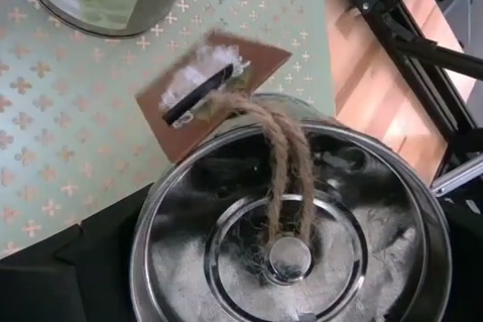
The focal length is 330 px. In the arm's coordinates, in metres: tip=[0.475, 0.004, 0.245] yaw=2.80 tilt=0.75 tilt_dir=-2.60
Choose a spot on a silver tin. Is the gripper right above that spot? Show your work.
Silver tin: pixel (369, 275)
Where the gripper would land: (279, 201)
Offset right in the picture ≈ 0.008 m
Offset up in the picture ≈ -0.020 m
Picture right, in the arm's axes = (cos(yaw), sin(yaw)) = (cos(2.80), sin(2.80)) = (-0.942, 0.335)
Picture up, in the arm's axes = (-sin(yaw), cos(yaw)) = (-0.335, -0.942)
Move = offset right × picture right + offset up × picture up = 0.008 × (-0.942, 0.335) + (-0.020) × (-0.335, -0.942) = (-0.001, 0.022) m
Goal = tip + move = (0.475, 0.004) + (-0.001, 0.022) = (0.474, 0.026) m
Distance to move = √((-0.001)² + 0.022²) = 0.022 m
Lined up (within 0.02 m)? 0.022 ≥ 0.02, so no
